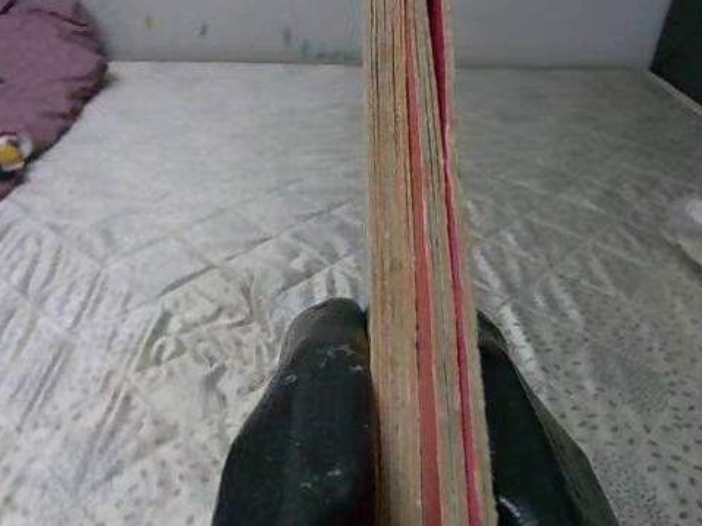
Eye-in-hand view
The range from the camera to pixel <620, 317> is 67.0 centimetres.
Judging by eye, pixel <595, 358> is 61.4 centimetres from the camera.
The camera is separated from pixel <673, 352> by 62.7 centimetres.
Judging by eye, pixel <607, 327> is 65.5 centimetres from the camera.
Pixel <222, 387> sits 56.3 centimetres from the camera.
